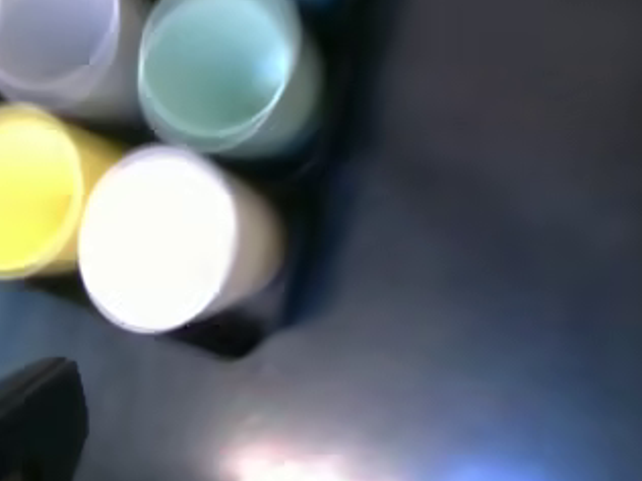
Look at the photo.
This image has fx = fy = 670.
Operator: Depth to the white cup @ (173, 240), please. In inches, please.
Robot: approximately 11.2 in
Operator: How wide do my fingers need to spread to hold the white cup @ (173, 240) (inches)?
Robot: approximately 3.3 in
